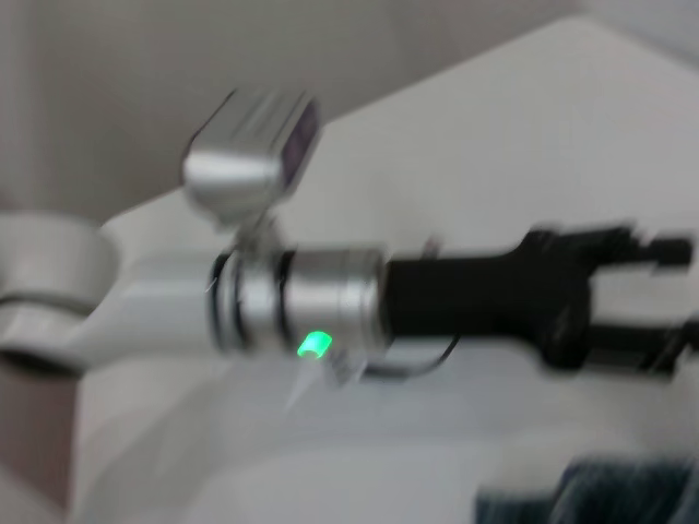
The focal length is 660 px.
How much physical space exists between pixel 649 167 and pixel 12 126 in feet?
2.341

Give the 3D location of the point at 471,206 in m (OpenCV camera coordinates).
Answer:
(0.093, -0.046, 0.536)

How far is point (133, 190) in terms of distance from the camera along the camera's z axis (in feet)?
3.012

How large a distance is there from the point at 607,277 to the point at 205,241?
0.361m

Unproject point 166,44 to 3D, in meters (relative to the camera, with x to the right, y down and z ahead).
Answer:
(-0.231, -0.266, 0.809)

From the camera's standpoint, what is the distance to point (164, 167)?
90.8 centimetres

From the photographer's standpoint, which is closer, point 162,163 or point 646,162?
point 646,162

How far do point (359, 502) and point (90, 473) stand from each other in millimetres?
204

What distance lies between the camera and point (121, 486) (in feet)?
1.435

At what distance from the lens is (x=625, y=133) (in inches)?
21.34

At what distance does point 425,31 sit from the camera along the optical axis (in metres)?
0.877

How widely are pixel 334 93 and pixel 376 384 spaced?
566 millimetres

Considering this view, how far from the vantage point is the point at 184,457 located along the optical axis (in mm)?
438

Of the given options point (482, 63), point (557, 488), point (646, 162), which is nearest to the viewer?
point (557, 488)

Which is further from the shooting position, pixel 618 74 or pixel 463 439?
pixel 618 74

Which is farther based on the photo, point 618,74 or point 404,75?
point 404,75

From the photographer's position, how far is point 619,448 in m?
0.347

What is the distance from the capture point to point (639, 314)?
405mm

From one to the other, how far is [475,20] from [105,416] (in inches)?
24.15

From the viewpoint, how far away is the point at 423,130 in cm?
65.0

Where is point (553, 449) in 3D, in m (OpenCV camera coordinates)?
(0.105, 0.100, 0.357)

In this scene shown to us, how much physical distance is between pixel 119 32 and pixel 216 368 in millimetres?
491

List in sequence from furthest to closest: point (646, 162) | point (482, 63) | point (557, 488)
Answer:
point (482, 63), point (646, 162), point (557, 488)
